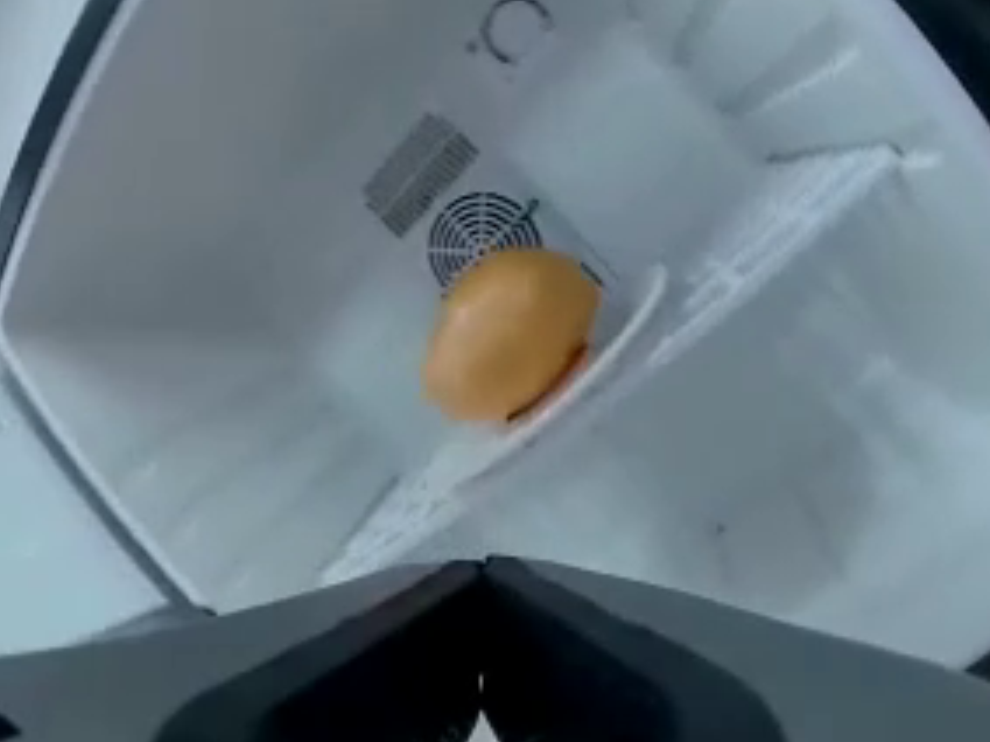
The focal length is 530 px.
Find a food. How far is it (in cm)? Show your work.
Pixel: (508, 341)
Opposite edges: (488, 422), (531, 249)
Apparent size = √((531 - 488)² + (422 - 249)²) = 178 px
Physical size ≈ 8.3 cm
Distance from the camera = focal length · physical size / apparent size = 530 · 8.3 / 178 = 24.7 cm
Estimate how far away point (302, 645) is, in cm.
6.9
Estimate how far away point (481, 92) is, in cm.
35.2
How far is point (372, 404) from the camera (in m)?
0.427
